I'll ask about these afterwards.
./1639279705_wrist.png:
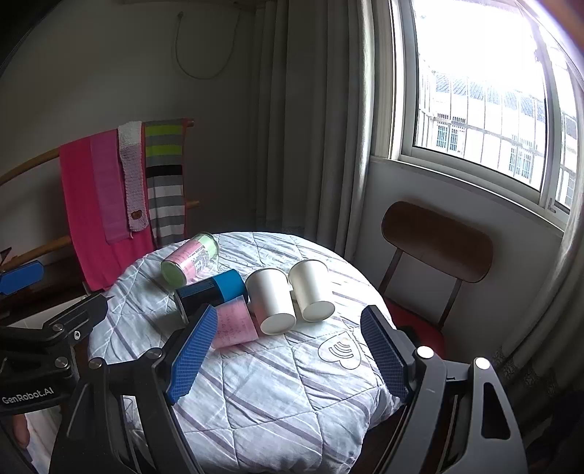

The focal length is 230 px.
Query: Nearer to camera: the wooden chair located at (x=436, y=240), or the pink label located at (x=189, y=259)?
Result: pink label
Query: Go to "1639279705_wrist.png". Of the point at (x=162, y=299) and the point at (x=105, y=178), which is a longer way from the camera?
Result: point at (x=105, y=178)
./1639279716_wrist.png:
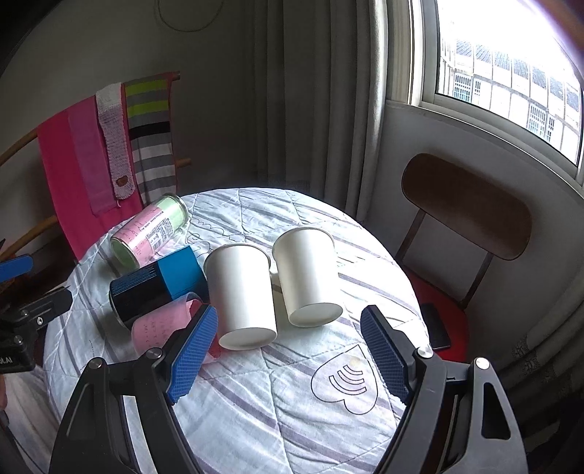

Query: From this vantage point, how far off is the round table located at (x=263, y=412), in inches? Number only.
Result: 5.9
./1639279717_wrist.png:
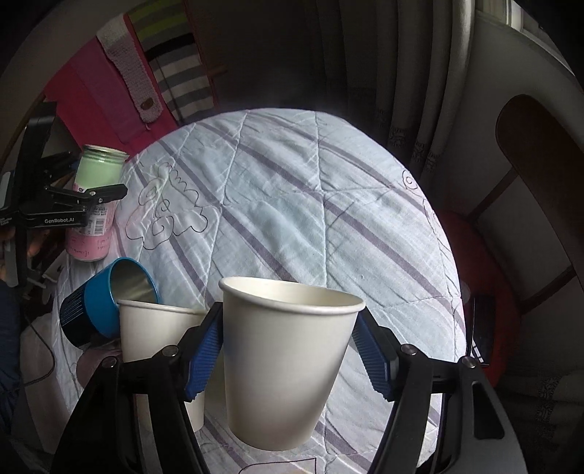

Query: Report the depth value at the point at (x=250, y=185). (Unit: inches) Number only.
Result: 8.3
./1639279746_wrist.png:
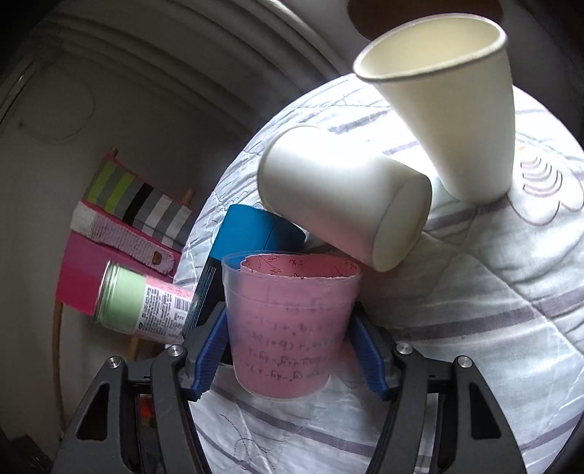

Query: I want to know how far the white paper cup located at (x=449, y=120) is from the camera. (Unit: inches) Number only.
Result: 2.1
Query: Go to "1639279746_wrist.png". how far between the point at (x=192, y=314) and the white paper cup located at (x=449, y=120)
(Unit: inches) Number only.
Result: 6.9
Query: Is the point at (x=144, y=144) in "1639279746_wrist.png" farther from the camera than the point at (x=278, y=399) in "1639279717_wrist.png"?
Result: Yes.
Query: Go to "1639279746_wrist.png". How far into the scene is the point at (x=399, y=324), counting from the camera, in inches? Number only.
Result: 4.0
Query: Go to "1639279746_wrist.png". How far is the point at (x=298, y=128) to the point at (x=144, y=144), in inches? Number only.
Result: 51.4
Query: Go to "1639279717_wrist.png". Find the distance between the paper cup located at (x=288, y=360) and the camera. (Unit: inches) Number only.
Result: 3.0
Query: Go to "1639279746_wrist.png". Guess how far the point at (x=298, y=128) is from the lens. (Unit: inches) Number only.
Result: 4.9
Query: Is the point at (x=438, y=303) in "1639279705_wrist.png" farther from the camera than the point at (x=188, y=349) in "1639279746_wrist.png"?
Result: Yes.
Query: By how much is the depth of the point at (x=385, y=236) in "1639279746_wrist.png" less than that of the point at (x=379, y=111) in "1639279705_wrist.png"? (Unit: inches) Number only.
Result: 25.5
